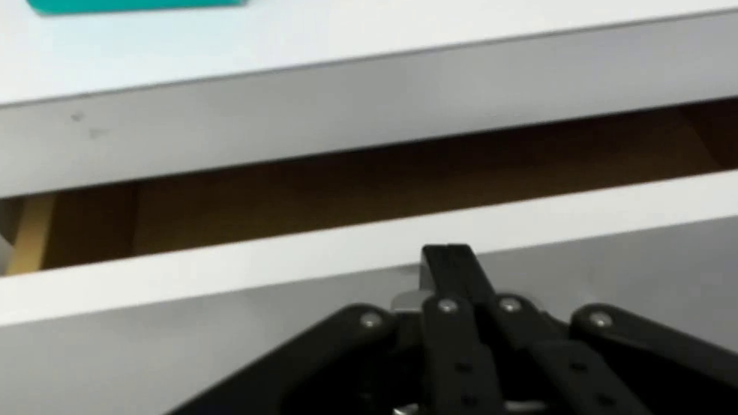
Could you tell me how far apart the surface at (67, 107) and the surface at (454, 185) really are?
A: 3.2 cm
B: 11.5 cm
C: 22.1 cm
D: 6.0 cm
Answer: C: 22.1 cm
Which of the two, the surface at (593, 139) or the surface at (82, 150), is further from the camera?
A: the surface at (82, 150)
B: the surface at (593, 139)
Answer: B: the surface at (593, 139)
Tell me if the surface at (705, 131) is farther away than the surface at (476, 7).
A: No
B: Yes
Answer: B: Yes
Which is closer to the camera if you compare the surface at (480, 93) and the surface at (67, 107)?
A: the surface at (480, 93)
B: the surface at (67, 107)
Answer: B: the surface at (67, 107)
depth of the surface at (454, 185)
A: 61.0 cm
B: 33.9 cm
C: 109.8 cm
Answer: B: 33.9 cm
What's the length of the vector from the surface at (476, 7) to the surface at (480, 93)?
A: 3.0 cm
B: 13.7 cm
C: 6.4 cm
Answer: A: 3.0 cm
